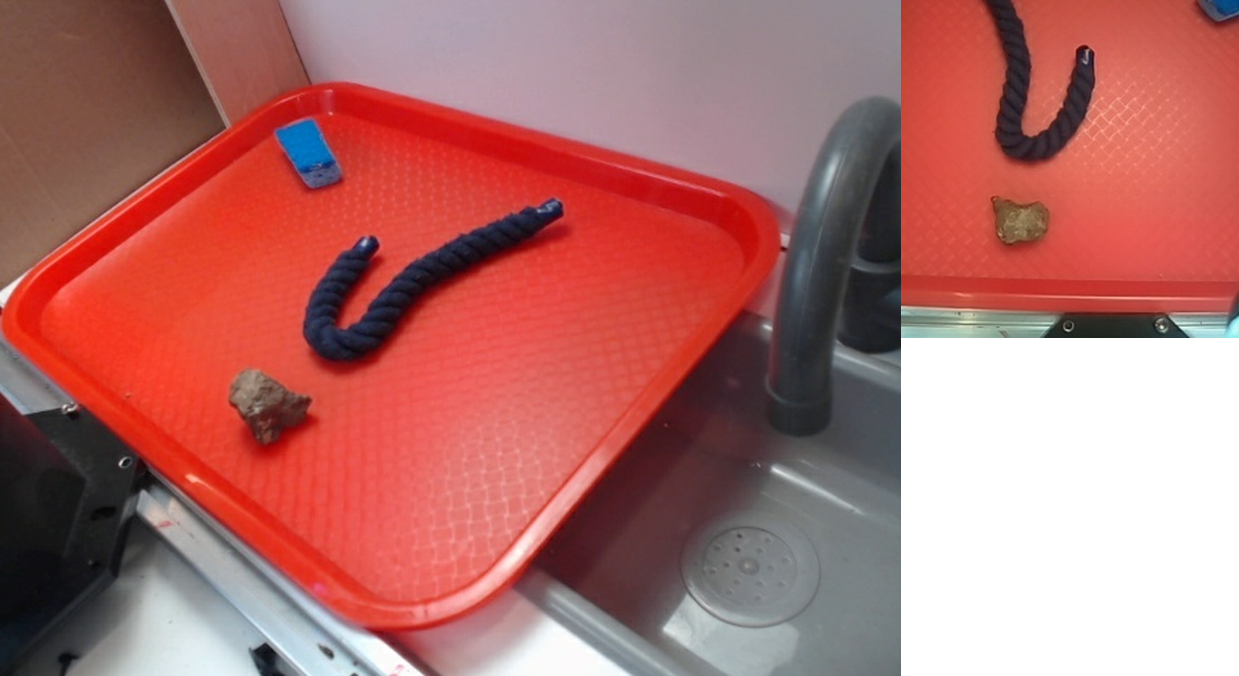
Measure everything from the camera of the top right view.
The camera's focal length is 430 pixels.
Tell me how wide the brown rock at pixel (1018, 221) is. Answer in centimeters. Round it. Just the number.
3
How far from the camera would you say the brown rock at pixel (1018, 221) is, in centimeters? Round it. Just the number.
27
